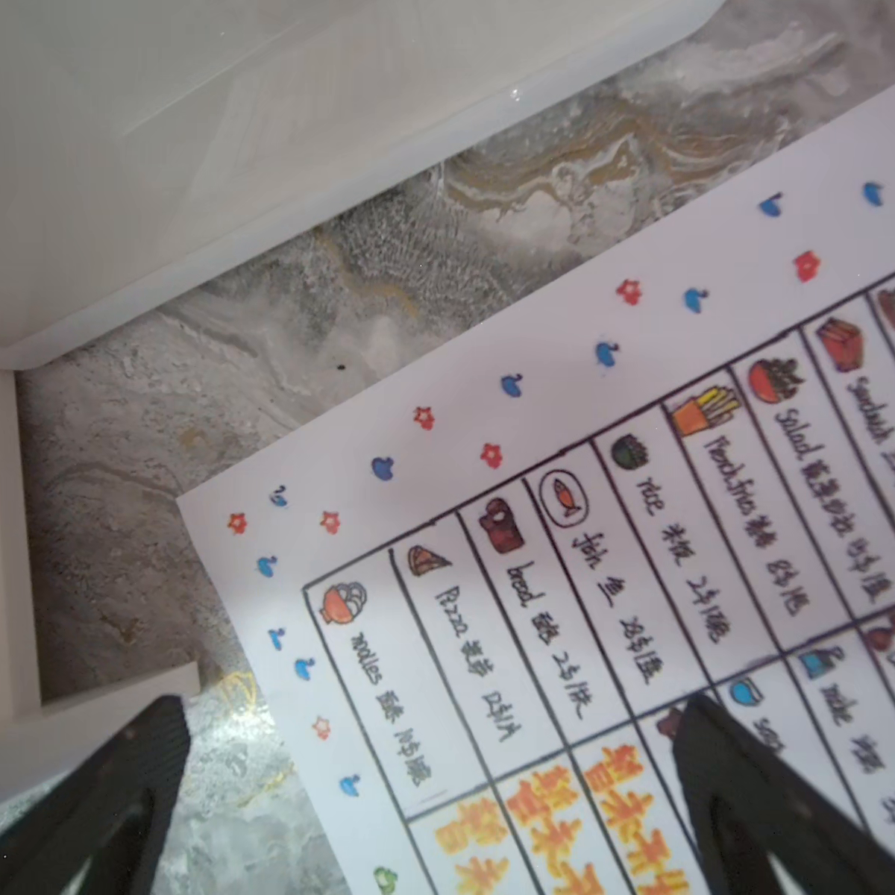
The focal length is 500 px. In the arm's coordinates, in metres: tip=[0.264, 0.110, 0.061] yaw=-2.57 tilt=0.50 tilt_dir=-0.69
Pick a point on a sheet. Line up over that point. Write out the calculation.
Sheet: at (764, 476)
Going straight down, the gripper lands at: (457, 628)
Offset right in the image ≈ 0.081 m
Offset up in the image ≈ 0.042 m
Image right, in the arm's axes = (cos(yaw), sin(yaw)) = (cos(-2.57), sin(-2.57)) = (-0.841, -0.541)
Image up, in the arm's axes = (-sin(yaw), cos(yaw)) = (0.541, -0.841)
Move = offset right × image right + offset up × image up = 0.081 × (-0.841, -0.541) + 0.042 × (0.541, -0.841) = (-0.045, -0.079) m
Goal = tip + move = (0.264, 0.110) + (-0.045, -0.079) = (0.219, 0.031) m
Distance to move = √((-0.045)² + (-0.079)²) = 0.091 m
Lined up before moving (within 0.02 m)? 0.091 ≥ 0.02, so no
